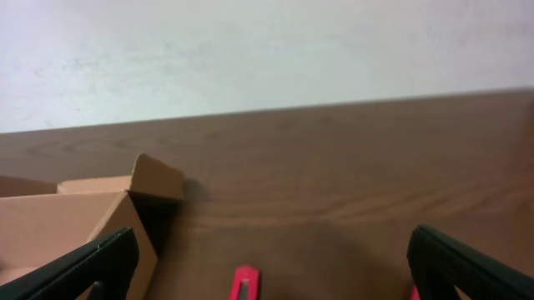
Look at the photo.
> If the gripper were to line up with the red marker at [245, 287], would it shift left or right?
left
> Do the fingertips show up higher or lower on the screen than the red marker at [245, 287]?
higher
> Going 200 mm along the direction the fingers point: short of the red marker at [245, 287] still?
no
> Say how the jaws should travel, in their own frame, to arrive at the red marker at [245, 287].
left by 18 mm / down by 154 mm / forward by 105 mm
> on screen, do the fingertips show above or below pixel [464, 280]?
above
